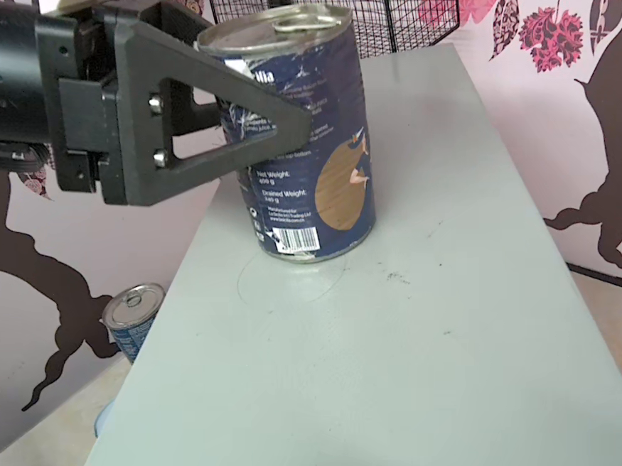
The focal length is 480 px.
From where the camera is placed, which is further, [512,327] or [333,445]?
[512,327]

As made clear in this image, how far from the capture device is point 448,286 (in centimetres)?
22.1

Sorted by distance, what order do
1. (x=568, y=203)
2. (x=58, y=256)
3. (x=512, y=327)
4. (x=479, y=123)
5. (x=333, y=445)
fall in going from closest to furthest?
(x=333, y=445), (x=512, y=327), (x=479, y=123), (x=568, y=203), (x=58, y=256)

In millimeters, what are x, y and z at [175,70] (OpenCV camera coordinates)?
(-53, -61, 204)

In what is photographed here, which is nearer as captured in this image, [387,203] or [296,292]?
[296,292]

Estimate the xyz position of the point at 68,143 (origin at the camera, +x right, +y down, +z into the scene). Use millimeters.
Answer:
(-96, -34, 209)

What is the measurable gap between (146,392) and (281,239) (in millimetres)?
94

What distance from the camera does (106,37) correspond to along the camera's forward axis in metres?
0.21

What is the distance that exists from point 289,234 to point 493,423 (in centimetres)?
13.6

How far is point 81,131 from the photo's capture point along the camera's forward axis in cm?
20.7

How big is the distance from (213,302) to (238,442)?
86 millimetres

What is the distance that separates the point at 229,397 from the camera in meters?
0.20

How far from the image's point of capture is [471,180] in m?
0.29

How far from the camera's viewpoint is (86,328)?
818mm

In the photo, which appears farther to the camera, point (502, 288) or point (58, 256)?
point (58, 256)

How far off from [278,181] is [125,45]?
8.4 centimetres

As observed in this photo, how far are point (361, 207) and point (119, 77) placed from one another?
0.13 meters

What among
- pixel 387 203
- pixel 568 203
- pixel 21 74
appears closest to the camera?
pixel 21 74

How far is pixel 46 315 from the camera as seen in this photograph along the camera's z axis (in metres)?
0.78

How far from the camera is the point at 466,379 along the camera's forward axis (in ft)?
0.59

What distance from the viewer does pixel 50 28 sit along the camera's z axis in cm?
19.2

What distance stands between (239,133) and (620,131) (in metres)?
0.58

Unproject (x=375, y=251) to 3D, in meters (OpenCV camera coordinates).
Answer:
(0.036, 0.009, 0.258)
